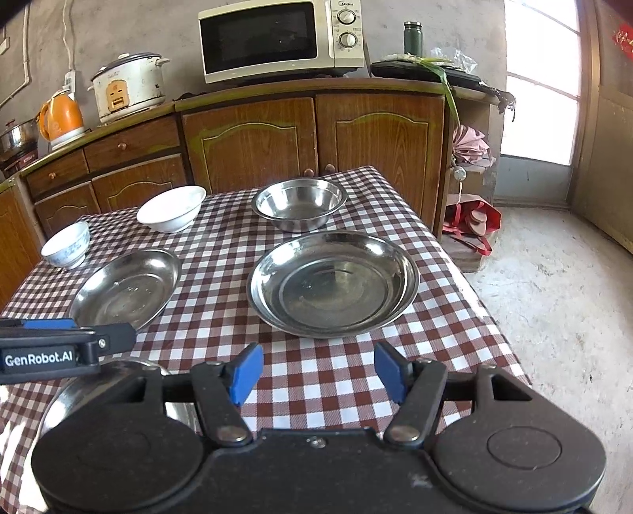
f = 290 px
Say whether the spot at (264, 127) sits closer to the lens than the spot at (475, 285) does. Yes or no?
Yes
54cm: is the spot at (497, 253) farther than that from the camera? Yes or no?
Yes
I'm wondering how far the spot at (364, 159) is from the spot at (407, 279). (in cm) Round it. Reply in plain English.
They're about 55cm apart.
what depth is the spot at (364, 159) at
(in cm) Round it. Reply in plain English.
Maybe 79cm.
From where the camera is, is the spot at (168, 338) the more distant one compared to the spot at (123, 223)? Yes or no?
No
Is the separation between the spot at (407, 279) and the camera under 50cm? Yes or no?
Yes
